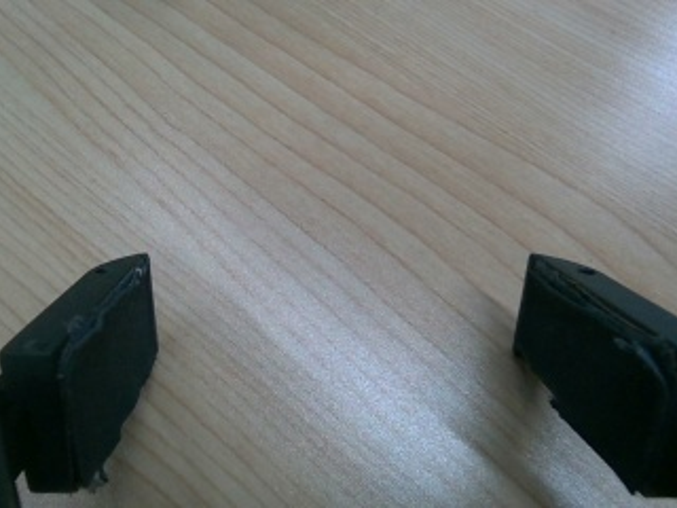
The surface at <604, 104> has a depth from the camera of fifteen centimetres.
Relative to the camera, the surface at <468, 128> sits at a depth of fourteen centimetres.
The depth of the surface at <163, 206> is twelve centimetres.
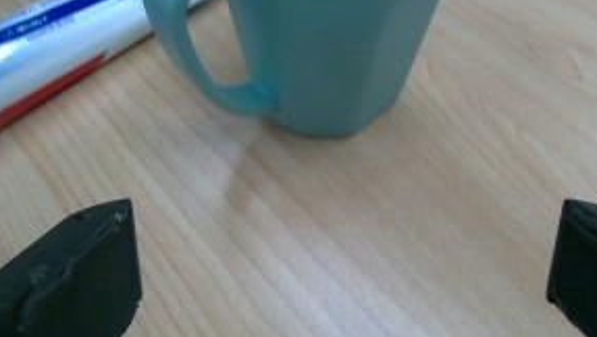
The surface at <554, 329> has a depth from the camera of sixteen centimetres.
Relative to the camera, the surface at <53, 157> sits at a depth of twenty centimetres.
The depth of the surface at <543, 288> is sixteen centimetres.
